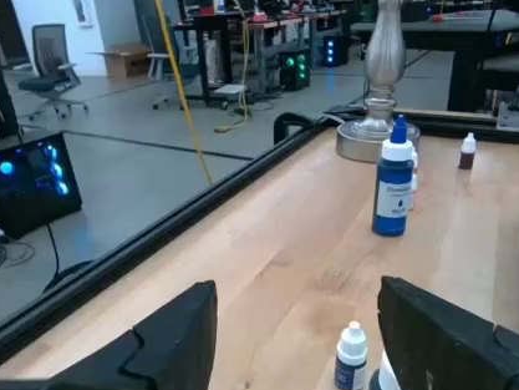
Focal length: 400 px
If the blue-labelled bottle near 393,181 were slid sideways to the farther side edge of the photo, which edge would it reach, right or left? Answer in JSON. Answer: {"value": "left"}
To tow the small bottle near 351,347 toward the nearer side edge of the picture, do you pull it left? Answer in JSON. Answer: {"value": "no"}
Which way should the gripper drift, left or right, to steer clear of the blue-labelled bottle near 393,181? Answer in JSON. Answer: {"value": "left"}
